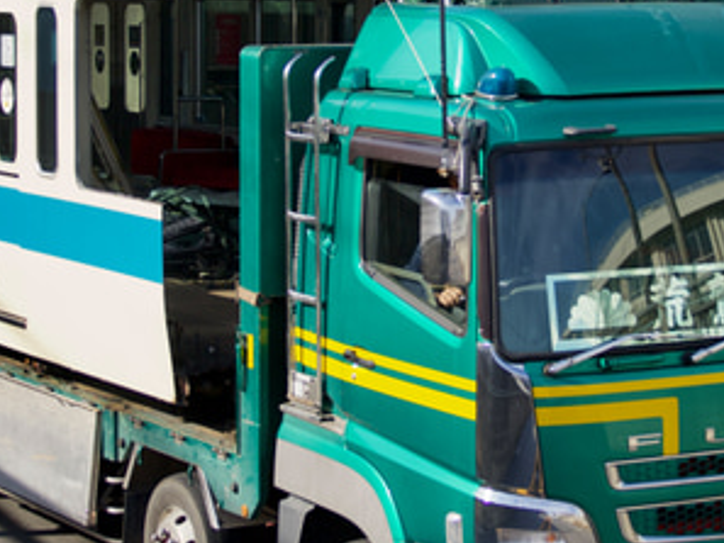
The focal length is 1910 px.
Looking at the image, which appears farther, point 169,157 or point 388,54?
point 169,157

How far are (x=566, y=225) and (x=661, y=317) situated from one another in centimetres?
46

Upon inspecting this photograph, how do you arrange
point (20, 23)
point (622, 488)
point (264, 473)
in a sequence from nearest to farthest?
point (622, 488) < point (264, 473) < point (20, 23)

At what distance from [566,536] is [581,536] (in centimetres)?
5

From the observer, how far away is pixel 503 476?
634 centimetres

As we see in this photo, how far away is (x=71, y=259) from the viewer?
8.88 meters

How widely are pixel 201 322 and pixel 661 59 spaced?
266 centimetres

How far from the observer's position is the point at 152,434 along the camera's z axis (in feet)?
28.0

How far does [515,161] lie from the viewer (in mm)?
6469

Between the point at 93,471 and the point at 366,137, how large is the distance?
8.96ft

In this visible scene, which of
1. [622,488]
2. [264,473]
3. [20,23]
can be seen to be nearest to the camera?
[622,488]

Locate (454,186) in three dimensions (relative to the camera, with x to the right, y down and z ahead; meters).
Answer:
(0.32, -0.29, 6.59)

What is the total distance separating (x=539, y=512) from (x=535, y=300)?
0.71m

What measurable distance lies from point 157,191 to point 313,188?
221cm

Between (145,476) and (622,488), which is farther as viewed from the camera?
(145,476)

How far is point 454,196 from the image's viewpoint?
6372mm

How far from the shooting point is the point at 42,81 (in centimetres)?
909

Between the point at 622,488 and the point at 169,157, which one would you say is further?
the point at 169,157

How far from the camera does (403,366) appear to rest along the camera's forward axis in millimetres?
6843

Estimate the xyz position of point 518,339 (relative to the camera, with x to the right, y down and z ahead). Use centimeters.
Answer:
(52, 23, 636)

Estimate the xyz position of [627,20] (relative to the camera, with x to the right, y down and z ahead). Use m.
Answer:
(0.97, -0.92, 6.96)

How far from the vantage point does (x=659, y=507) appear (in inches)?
255

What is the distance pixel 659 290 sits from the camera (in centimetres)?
656
